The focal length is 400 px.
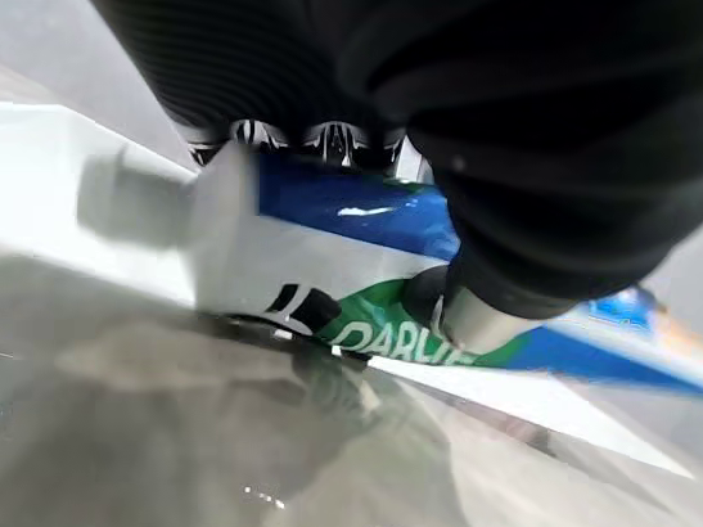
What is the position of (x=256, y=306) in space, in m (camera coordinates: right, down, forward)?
(-0.032, 0.015, 0.135)

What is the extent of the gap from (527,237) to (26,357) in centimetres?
9.8

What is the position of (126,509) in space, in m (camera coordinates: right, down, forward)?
(-0.037, 0.041, 0.065)

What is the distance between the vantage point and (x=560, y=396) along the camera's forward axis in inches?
9.16

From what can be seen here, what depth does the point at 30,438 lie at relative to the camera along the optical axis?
0.220ft

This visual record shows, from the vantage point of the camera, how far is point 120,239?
154mm

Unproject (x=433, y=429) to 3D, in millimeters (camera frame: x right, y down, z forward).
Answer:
(29, 58, 138)

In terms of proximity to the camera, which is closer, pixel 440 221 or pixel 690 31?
pixel 690 31

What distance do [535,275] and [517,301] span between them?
0.01 metres

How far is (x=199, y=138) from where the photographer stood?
0.12 m

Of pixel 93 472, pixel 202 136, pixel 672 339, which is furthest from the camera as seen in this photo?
pixel 672 339

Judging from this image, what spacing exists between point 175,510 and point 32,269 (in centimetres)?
8.2

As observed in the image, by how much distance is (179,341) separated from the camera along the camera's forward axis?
11.4 centimetres

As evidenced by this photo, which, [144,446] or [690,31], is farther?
[144,446]

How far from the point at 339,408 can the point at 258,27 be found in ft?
0.34

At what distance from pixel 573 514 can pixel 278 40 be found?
0.530 ft

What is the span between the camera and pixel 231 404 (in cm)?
10.3

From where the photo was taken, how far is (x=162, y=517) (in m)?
0.07

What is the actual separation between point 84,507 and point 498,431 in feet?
0.48

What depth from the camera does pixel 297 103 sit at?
0.09 metres

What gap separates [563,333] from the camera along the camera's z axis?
145 millimetres

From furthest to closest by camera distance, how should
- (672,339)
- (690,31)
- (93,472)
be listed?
(672,339)
(93,472)
(690,31)

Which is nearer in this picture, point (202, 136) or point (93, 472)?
point (93, 472)
